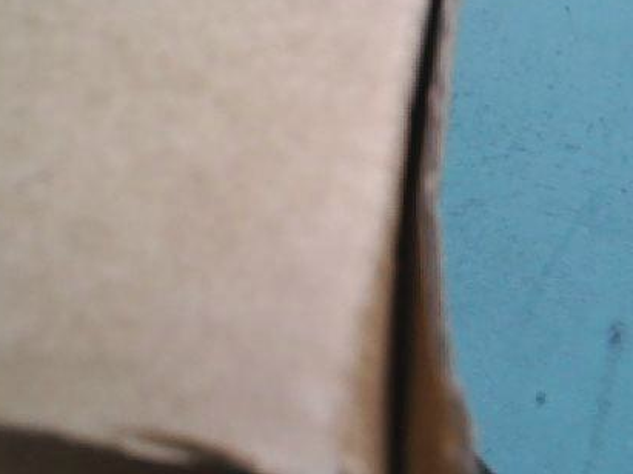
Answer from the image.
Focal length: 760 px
How far from the camera would you say pixel (468, 243) is? (in centimetres) No need to be exact. Leave out the unit. -> 28
Based on this photo, what's the distance between pixel (448, 248) and pixel (606, 333)? (in centimetres) No need to be exact. Leave out the unit. -> 6
What depth would a depth sensor at the camera report for pixel (448, 248)? (in centimetres) No need to be exact. Leave out the unit. -> 28
Check which of pixel (606, 333) and pixel (547, 20) is farther from the camera. -> pixel (547, 20)
